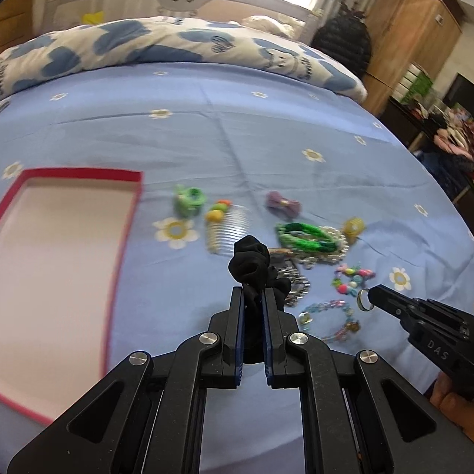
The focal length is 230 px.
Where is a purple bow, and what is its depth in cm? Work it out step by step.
Position in the image: (275, 200)
Endpoints: (266, 196), (300, 212)
Span in the image = sqrt((300 - 266)^2 + (212 - 196)^2) = 38 px
Physical span: about 5.1 cm
Distance from the camera = focal length * physical span / span in the image = 230 * 5.1 / 38 = 30.9 cm
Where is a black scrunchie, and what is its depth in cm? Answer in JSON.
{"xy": [248, 267], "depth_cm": 12.0}
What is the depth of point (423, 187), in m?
0.59
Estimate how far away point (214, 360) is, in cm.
6.9
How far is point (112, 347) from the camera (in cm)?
15.4
